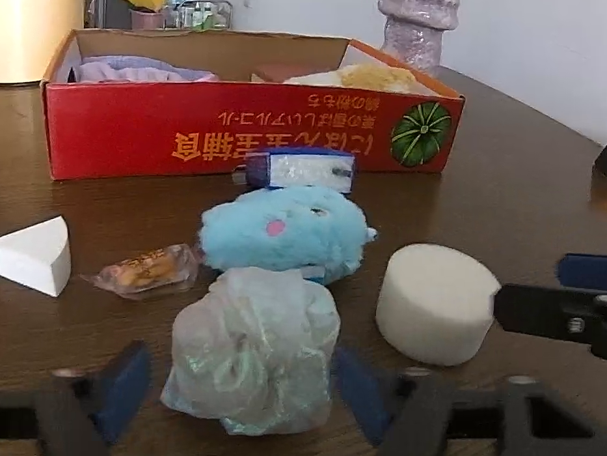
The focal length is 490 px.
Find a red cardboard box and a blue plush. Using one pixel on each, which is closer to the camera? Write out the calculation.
Red cardboard box: pixel (101, 128), depth ≈ 31.0 cm
Blue plush: pixel (307, 228), depth ≈ 23.2 cm
Depths: 23.2 < 31.0
Closer to the camera: blue plush
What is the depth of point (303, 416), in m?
0.145
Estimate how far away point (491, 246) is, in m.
0.310
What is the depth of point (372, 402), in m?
0.096
